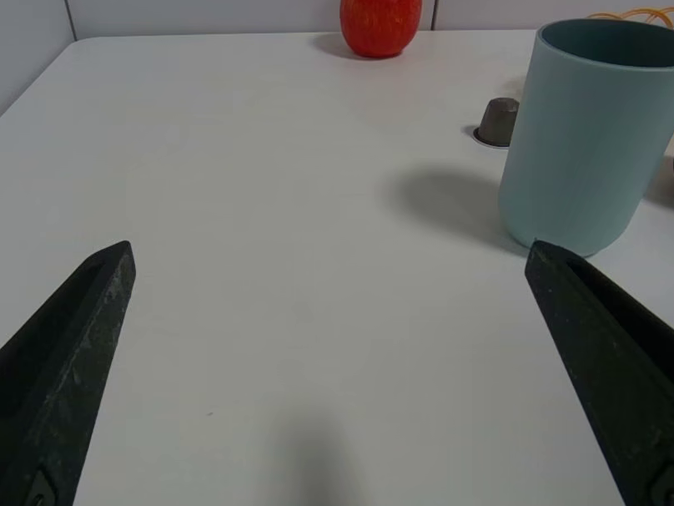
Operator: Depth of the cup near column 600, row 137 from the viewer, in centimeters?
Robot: 23.2 cm
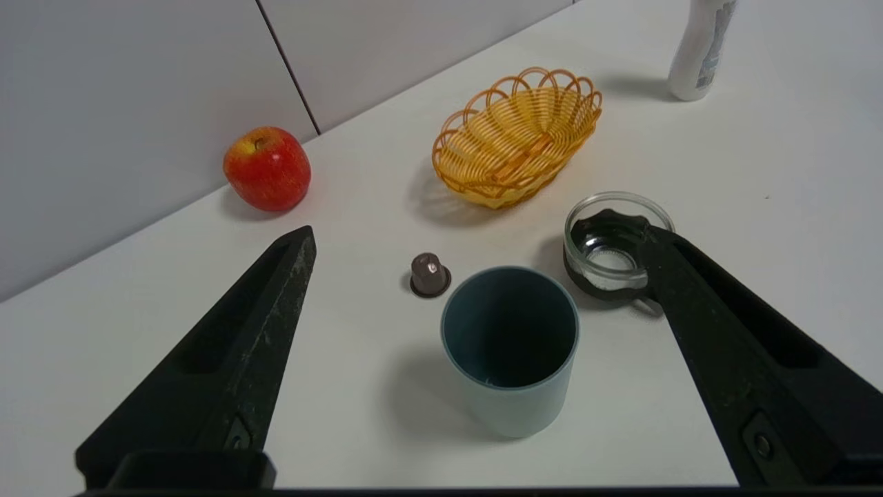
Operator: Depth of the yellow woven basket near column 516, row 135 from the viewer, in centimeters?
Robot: 44.9 cm
